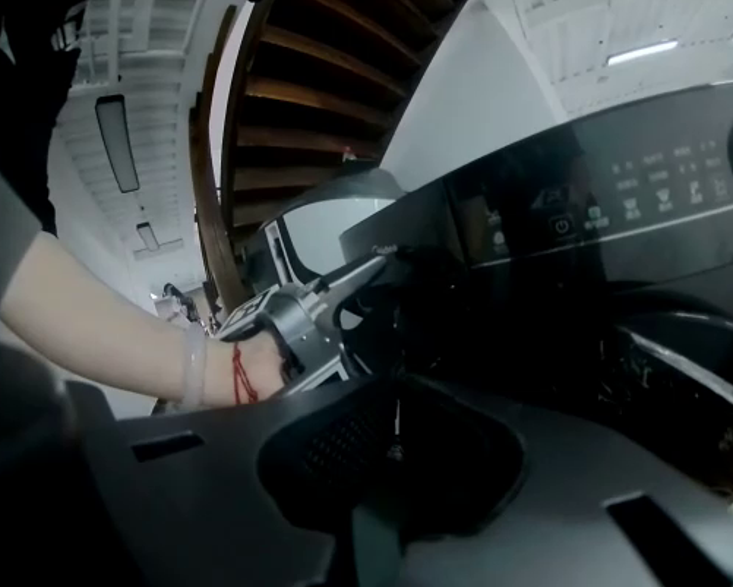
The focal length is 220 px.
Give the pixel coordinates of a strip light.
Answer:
(641,53)

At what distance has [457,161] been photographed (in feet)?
4.646

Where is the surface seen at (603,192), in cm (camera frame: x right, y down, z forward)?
(16.2, -6.5, 8.9)

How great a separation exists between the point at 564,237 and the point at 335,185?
593 millimetres

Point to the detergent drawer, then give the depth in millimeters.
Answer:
(429,256), 221 millimeters

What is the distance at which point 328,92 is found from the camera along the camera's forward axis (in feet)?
3.657

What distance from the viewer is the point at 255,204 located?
4.922 ft

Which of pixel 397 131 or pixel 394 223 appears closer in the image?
pixel 394 223

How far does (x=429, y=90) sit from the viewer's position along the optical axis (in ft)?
4.149

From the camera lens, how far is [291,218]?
642mm

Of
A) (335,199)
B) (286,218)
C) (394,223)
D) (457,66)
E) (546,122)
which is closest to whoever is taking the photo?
(394,223)

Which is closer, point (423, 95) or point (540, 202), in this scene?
point (540, 202)

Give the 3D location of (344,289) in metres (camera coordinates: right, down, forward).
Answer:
(-0.022, -0.004, 0.224)

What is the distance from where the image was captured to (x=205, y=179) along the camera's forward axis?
1.325 m

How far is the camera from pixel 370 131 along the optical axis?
5.012ft

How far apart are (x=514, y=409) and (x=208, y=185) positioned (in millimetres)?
1916

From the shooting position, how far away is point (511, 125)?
106.4cm

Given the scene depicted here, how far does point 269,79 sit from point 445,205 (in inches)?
55.03

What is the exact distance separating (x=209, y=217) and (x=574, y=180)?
71.29 inches
